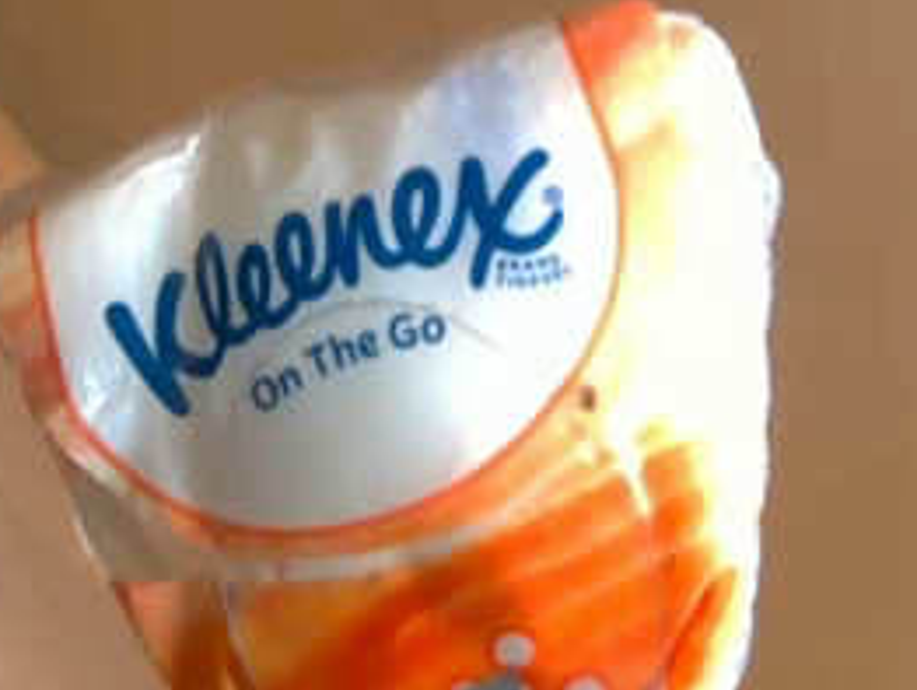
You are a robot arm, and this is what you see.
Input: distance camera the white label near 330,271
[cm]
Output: About 7.2 centimeters from the camera.
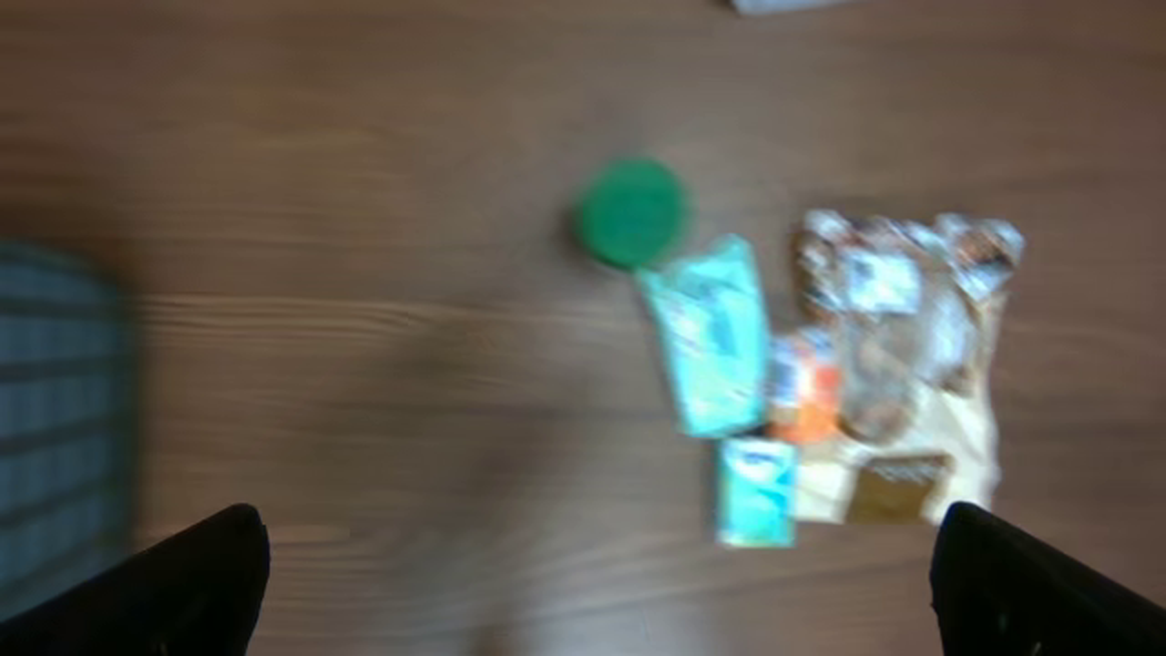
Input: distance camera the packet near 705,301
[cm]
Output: About 40.8 centimeters from the camera.
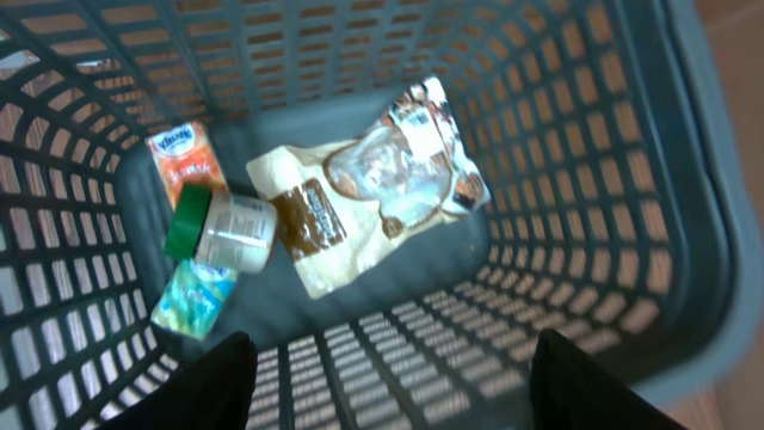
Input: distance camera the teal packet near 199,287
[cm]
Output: About 35.1 centimeters from the camera.
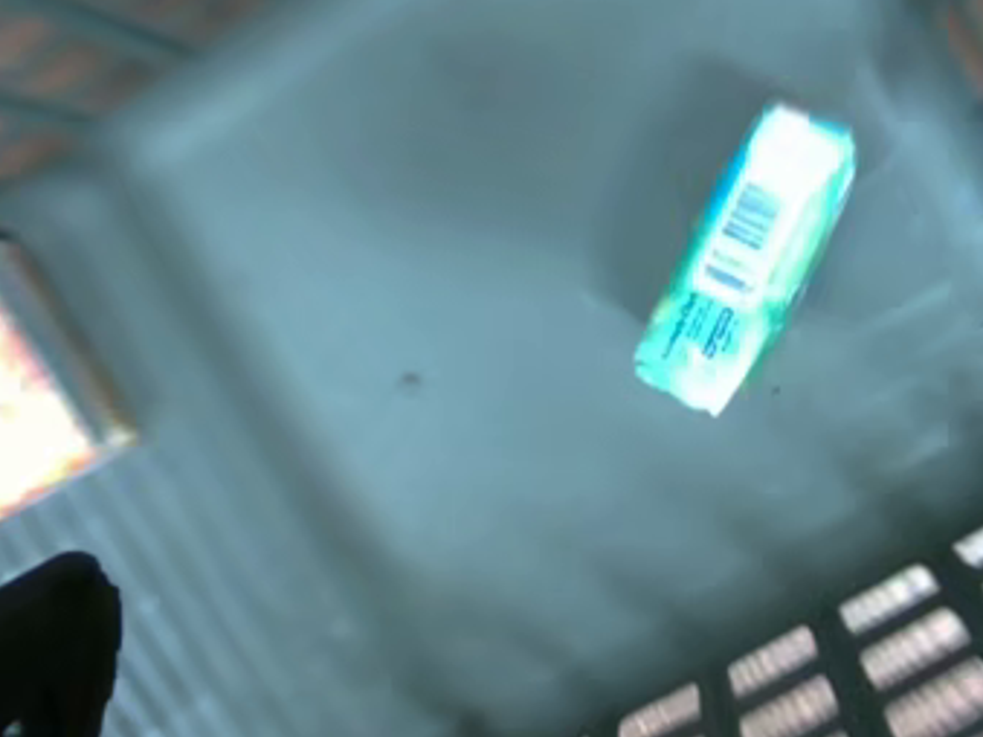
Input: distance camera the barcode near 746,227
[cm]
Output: About 22.5 centimeters from the camera.
